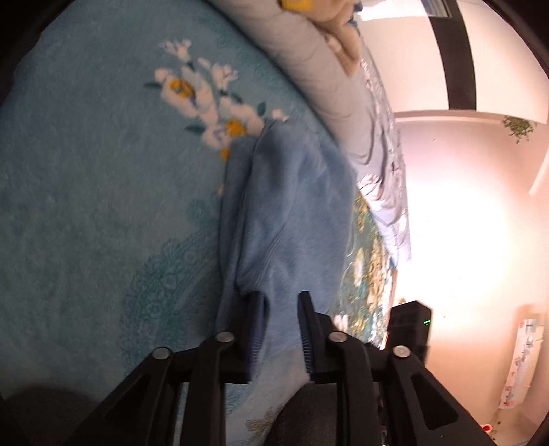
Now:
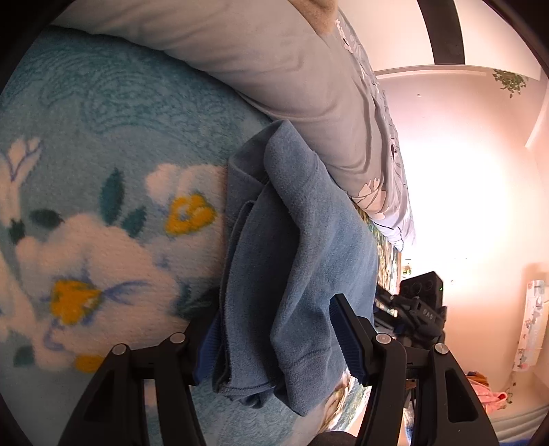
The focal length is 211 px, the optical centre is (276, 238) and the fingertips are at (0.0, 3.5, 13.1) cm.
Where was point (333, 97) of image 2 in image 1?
[350, 111]
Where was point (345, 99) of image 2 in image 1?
[357, 114]
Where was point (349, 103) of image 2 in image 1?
[359, 118]
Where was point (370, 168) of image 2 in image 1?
[370, 165]
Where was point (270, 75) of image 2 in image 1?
[322, 92]
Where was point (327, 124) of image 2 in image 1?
[344, 124]
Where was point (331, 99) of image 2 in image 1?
[349, 111]
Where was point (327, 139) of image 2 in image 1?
[342, 133]
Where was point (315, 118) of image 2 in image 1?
[338, 118]
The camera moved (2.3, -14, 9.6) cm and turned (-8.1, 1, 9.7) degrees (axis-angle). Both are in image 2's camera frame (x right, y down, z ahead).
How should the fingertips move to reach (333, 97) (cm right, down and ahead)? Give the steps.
Same point in image 1: (350, 111)
Lens distortion: too large to triangulate
Depth ≈ 16.7 cm
Right of the camera ≈ 5.5 cm
Down from the camera ≈ -13.8 cm
From the fingertips = (right, down, depth) - fingertips = (5.5, -13.8, 16.7) - (0.0, 3.5, 13.1) = (5.5, -17.3, 3.6) cm
Between the fingers? no
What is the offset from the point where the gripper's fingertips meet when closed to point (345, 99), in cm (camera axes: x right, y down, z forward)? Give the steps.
Same point in image 1: (357, 114)
Lens distortion: too large to triangulate
Depth ≈ 19.3 cm
Right of the camera ≈ 7.9 cm
Down from the camera ≈ -15.9 cm
From the fingertips = (right, down, depth) - fingertips = (7.9, -15.9, 19.3) - (0.0, 3.5, 13.1) = (7.9, -19.4, 6.2) cm
Between the fingers? no
